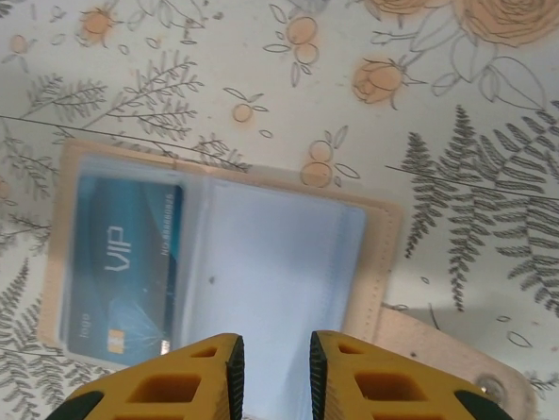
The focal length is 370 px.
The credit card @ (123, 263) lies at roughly 17.1 centimetres from the camera.
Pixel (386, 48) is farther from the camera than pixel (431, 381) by 8.3 centimetres.
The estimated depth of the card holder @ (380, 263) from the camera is 15.1 centimetres.
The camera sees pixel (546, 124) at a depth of 13.6 centimetres.
